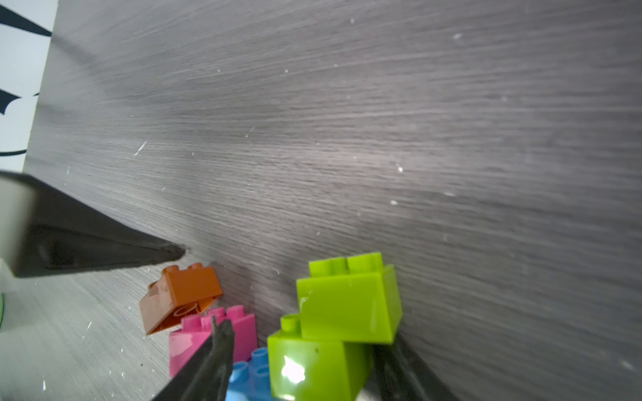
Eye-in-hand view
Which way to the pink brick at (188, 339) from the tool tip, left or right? Pretty sure it's left.
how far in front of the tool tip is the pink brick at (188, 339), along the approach It's 0.8 cm.
